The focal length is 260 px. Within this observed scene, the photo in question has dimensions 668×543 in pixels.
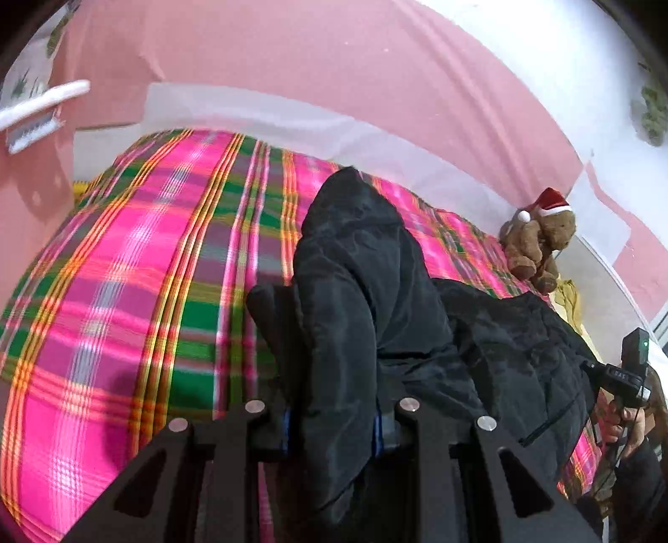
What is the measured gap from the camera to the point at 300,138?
658mm

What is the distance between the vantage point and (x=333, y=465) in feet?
0.213

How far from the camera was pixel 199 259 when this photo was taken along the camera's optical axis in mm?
273

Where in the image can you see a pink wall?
[292,53]

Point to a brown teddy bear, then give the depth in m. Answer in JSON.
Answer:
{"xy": [539, 247], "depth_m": 0.828}

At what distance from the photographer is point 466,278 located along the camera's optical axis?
22.66 inches

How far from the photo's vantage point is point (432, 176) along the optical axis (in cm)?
78.9

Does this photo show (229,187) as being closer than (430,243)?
Yes

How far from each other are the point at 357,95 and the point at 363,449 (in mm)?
756

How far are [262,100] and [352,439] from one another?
73.5cm

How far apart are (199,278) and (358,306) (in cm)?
21.9

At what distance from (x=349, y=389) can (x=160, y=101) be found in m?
0.812

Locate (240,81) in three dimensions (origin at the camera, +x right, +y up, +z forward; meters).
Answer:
(-0.238, 0.502, 0.512)

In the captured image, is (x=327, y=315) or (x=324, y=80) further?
(x=324, y=80)

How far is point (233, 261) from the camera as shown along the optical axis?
298 mm

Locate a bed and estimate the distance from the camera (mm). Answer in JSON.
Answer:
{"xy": [124, 293], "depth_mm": 191}

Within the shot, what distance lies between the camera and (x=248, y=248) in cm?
32.7

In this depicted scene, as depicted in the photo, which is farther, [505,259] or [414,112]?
[505,259]

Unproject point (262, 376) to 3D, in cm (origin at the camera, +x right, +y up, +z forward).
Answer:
(-6.4, -9.2, 21.0)

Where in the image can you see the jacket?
(368,302)

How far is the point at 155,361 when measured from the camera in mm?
167
